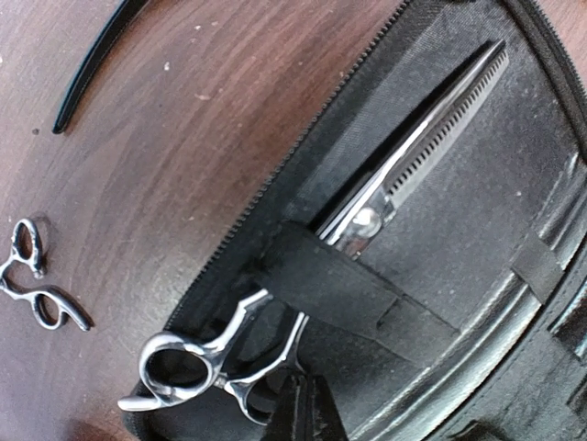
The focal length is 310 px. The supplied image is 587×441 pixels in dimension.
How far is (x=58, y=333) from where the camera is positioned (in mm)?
129

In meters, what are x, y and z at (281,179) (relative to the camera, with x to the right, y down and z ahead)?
(-0.005, -0.013, 0.078)

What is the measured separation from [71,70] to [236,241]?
5.40 inches

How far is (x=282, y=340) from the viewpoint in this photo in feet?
0.289

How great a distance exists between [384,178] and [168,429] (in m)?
0.129

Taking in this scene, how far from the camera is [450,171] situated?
3.17 inches

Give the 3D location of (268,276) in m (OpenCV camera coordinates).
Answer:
(-0.008, 0.012, 0.079)

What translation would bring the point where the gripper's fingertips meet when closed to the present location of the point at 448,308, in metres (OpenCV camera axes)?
(0.049, -0.027, 0.000)

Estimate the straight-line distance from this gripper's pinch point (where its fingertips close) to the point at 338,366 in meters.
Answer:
0.014

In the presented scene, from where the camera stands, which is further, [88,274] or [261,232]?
[88,274]

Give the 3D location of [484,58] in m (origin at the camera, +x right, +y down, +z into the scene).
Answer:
(0.055, -0.051, 0.071)

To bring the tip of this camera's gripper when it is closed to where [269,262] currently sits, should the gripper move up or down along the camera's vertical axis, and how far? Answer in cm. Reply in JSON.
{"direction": "up", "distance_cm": 4.5}

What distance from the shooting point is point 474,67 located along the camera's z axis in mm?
72

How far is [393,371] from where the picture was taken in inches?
3.87

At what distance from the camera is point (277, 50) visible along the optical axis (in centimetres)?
10.8

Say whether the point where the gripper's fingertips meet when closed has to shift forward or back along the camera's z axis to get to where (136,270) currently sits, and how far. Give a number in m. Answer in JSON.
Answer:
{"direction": "forward", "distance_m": 0.028}

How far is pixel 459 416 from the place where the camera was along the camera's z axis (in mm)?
101

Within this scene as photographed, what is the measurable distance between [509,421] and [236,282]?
132mm

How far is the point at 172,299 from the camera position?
120 millimetres

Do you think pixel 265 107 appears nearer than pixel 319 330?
No

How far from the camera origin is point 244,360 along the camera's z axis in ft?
0.294

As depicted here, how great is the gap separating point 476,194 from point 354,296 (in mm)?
49

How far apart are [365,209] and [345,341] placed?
0.141 ft

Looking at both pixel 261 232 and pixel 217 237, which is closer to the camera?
pixel 261 232

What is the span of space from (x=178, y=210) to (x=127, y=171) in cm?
3.1
